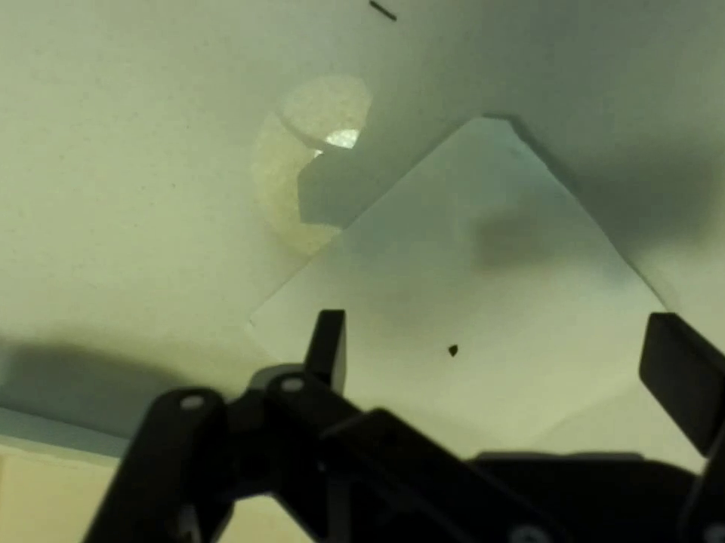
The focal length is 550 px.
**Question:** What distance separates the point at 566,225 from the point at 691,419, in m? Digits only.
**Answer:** 0.080

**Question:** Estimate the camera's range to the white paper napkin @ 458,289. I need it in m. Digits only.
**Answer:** 0.203

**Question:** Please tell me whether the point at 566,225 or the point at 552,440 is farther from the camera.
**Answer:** point at 552,440

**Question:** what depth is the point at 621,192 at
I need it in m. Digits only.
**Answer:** 0.188

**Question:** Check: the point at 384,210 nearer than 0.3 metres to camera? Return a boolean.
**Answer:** True

